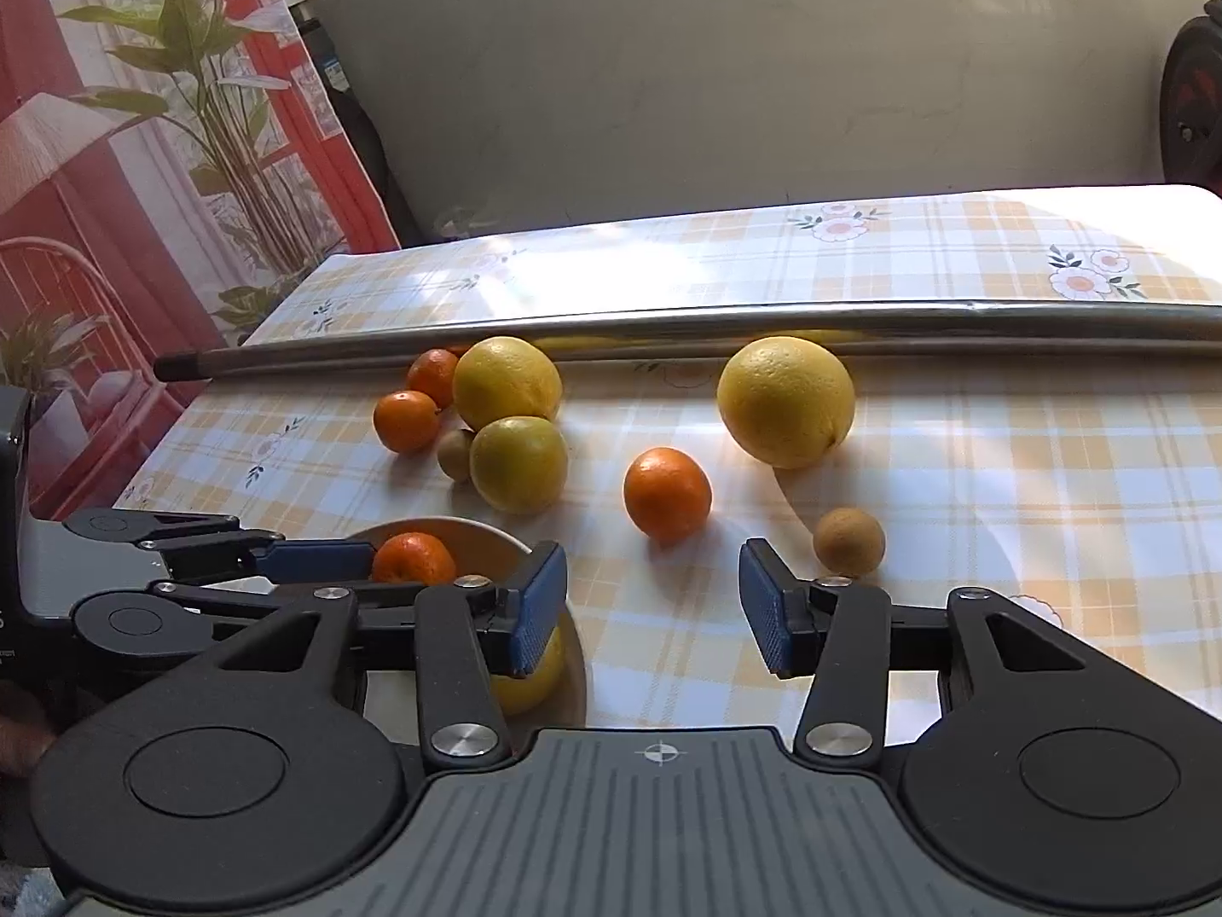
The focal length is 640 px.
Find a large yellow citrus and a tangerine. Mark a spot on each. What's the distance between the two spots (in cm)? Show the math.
Large yellow citrus: at (784, 395), depth ≈ 25.0 cm
Tangerine: at (665, 491), depth ≈ 25.6 cm
Difference across the image ≈ 6.1 cm
Depth difference = 25.6 − 25.0 = 0.6 cm
Total distance = √(difference across the image² + depth difference²) = √(6.1² + 0.6²) = 6.1 cm
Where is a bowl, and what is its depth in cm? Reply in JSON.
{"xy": [480, 548], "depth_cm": 26.5}
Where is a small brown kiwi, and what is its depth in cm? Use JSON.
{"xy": [850, 541], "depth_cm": 22.1}
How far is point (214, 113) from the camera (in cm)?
74.9
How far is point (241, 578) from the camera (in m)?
0.220
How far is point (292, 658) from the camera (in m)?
0.076
